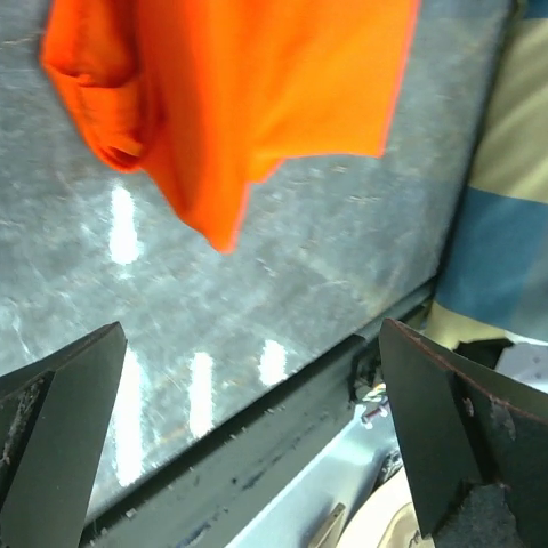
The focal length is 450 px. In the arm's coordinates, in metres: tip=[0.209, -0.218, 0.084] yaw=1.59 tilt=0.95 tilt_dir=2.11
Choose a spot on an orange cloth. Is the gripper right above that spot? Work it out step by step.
Orange cloth: at (194, 91)
Spot straight below the gripper: (112, 269)
Offset right in the picture ≈ 0.008 m
Offset up in the picture ≈ 0.073 m
Picture right, in the arm's axes = (cos(yaw), sin(yaw)) = (cos(1.59), sin(1.59)) = (-0.019, 1.000)
Picture up, in the arm's axes = (-sin(yaw), cos(yaw)) = (-1.000, -0.019)
Move = offset right × picture right + offset up × picture up = 0.008 × (-0.019, 1.000) + 0.073 × (-1.000, -0.019) = (-0.073, 0.007) m
Target = tip + move = (0.209, -0.218) + (-0.073, 0.007) = (0.136, -0.211) m
Length of the move = √((-0.073)² + 0.007²) = 0.073 m
Lined up (within 0.02 m)? 0.073 ≥ 0.02, so no
